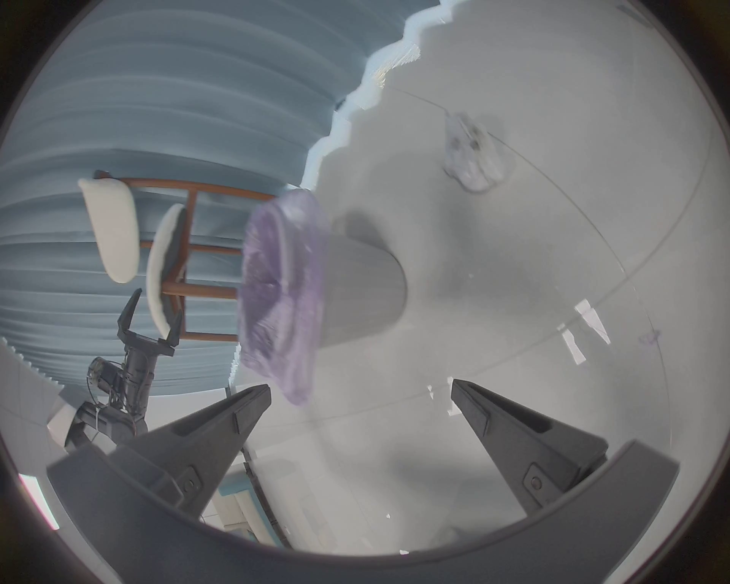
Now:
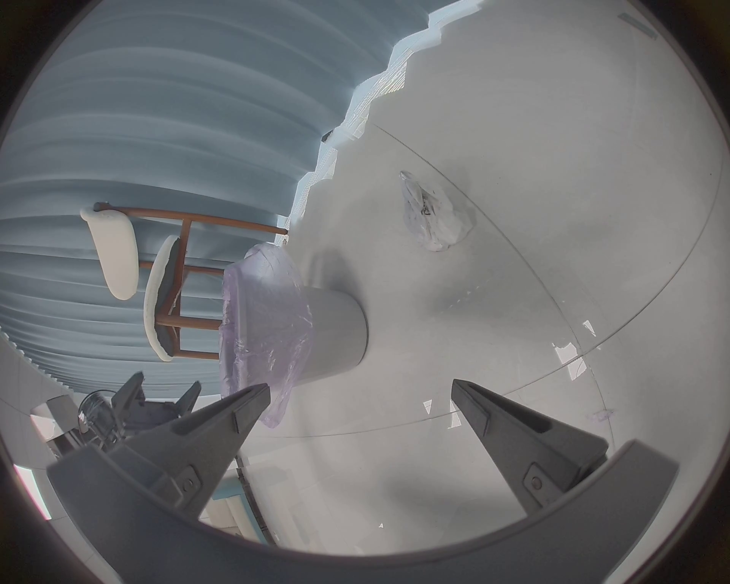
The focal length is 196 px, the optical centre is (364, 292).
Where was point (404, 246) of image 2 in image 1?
[443, 192]
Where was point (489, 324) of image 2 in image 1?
[542, 256]
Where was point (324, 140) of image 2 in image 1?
[337, 109]
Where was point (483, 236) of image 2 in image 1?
[525, 176]
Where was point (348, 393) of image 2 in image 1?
[381, 359]
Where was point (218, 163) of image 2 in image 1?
[227, 130]
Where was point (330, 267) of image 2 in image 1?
[354, 228]
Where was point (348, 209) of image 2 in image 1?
[372, 167]
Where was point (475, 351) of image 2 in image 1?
[531, 285]
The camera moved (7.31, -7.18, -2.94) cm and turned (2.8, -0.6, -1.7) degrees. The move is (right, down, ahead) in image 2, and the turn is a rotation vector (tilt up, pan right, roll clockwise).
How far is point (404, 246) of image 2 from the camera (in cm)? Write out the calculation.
Same point in image 1: (443, 192)
Lens distortion: too large to triangulate
Depth: about 33.9 cm
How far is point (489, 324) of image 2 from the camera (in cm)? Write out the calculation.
Same point in image 1: (542, 256)
Lens distortion: too large to triangulate
Depth: about 22.9 cm
